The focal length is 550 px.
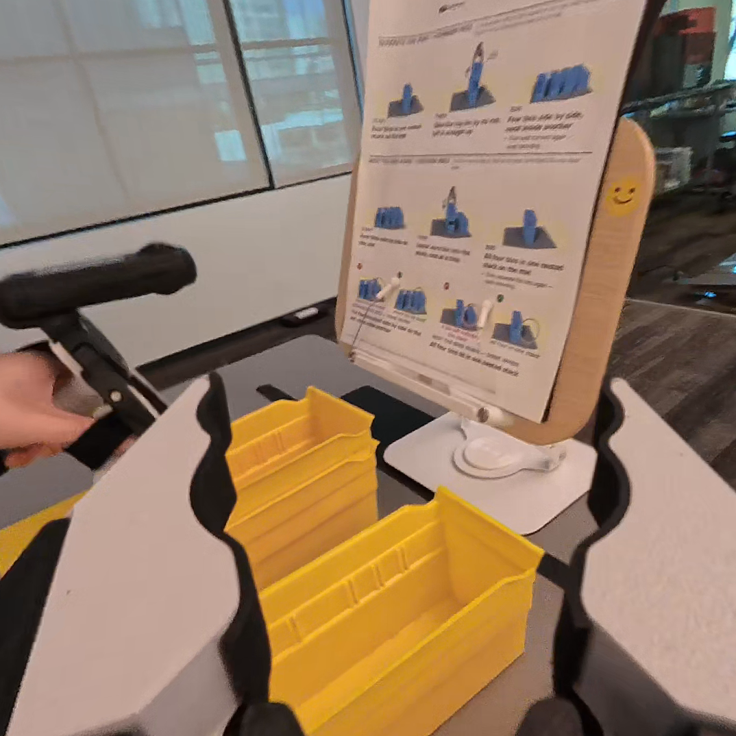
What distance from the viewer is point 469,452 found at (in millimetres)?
605

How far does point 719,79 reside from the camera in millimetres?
4661

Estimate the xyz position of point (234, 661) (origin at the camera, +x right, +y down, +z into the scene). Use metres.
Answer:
(-0.016, 0.038, 0.070)

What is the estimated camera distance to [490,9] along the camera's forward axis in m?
0.45

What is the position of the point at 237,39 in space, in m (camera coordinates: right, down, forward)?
(-0.642, -1.695, 3.134)

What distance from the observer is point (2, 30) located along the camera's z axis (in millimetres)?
2623

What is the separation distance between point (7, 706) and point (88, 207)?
10.562 ft

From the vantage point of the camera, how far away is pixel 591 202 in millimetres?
370

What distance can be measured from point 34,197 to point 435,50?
281.6 cm

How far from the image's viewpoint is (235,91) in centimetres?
318.0

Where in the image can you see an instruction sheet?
[495,96]

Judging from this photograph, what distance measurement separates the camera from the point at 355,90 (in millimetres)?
3557

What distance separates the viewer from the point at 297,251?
11.401 feet

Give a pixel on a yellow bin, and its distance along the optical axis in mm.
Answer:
[303, 460], 448 mm
